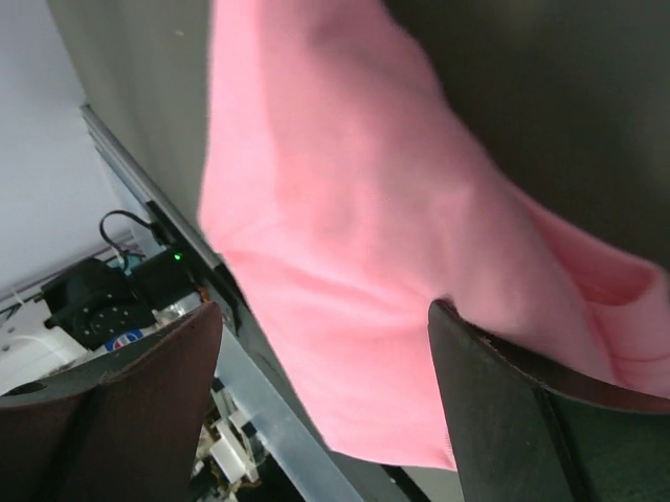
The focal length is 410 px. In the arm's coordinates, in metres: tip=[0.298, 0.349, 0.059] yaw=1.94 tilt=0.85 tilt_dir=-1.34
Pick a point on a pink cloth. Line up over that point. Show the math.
Pink cloth: pixel (347, 209)
Going straight down, the gripper lands at: (361, 284)
Offset right in the image ≈ -0.008 m
Offset up in the image ≈ 0.033 m
Image right, in the arm's axes = (cos(yaw), sin(yaw)) = (cos(1.94), sin(1.94)) = (-0.361, 0.933)
Image up, in the arm's axes = (-sin(yaw), cos(yaw)) = (-0.933, -0.361)
Move = offset right · image right + offset up · image up = -0.008 · (-0.361, 0.933) + 0.033 · (-0.933, -0.361) = (-0.028, -0.019) m
Goal = tip + move = (0.298, 0.349) + (-0.028, -0.019) = (0.270, 0.330) m
Distance to move = √((-0.028)² + (-0.019)²) = 0.034 m
Lined up before moving (within 0.02 m)? 0.034 ≥ 0.02, so no
